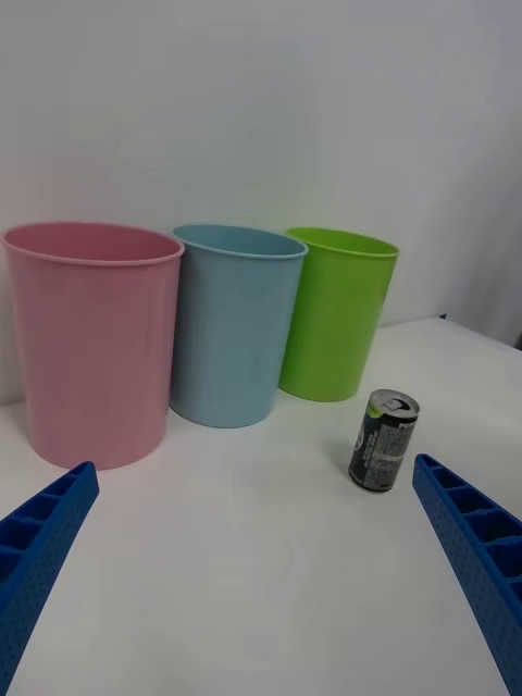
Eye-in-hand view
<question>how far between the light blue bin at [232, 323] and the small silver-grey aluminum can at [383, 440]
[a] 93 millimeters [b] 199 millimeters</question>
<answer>b</answer>
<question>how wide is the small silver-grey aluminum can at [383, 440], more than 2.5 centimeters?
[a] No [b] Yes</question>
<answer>b</answer>
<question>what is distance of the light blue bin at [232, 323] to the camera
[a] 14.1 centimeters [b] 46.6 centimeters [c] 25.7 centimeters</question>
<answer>b</answer>
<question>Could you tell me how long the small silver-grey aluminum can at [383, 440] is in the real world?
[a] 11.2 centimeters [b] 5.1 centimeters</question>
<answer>a</answer>
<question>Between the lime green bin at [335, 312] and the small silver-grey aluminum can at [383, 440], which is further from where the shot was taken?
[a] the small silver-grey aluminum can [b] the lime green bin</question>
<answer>b</answer>
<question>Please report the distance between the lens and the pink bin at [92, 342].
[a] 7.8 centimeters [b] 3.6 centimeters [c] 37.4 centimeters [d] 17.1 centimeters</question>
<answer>c</answer>
